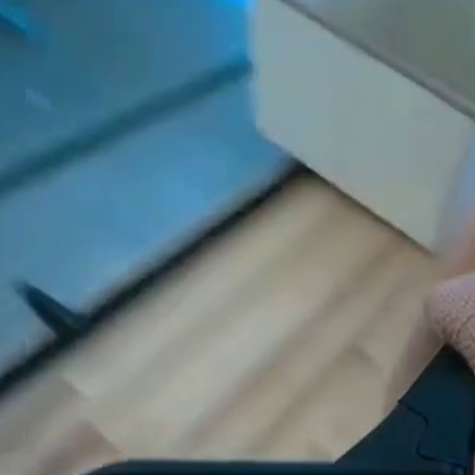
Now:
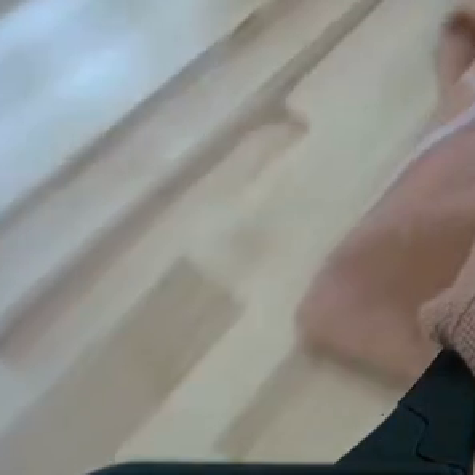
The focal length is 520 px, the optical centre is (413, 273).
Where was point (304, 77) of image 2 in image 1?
[373, 333]
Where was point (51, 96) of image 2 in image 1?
[233, 340]
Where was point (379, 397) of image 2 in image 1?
out of view
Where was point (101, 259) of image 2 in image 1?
[269, 444]
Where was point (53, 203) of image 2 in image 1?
[240, 408]
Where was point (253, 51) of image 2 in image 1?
[344, 315]
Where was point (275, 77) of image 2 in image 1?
[357, 332]
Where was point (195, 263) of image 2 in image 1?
[319, 447]
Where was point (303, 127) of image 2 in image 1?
[373, 365]
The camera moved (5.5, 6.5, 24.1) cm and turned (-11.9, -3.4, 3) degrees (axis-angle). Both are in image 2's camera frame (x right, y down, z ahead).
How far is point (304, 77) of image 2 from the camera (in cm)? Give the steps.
Same point in image 1: (373, 333)
Lens distortion: small
Corrected for the turn = (373, 333) rotated by (11.9, 3.4, -3) degrees = (404, 226)
Shift in y = 226 - 77 = 149 px
Pixels from centre = 226 - 273 = -47 px
Depth = (focal length · move down - pixels from centre · move ahead) / shift = (520 · 6.5 - (-47) · 24.1) / 149 = (3380 - (-1132.7)) / 149 = 4512.7 / 149 = 30.3 cm
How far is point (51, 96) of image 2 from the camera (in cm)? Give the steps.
Same point in image 1: (233, 340)
Lens distortion: too large to triangulate
Depth by eye ≈ 28.5 cm
